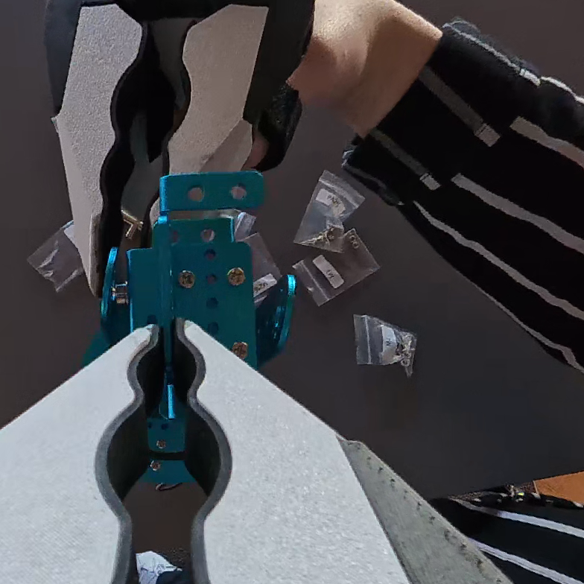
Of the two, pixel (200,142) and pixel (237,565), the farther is pixel (200,142).
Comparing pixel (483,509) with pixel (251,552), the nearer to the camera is pixel (251,552).
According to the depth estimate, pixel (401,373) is 502 mm from the camera.
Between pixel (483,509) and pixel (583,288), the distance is 207 mm.
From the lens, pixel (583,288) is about 358 mm away.
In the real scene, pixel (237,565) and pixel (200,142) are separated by 150 mm, point to point.
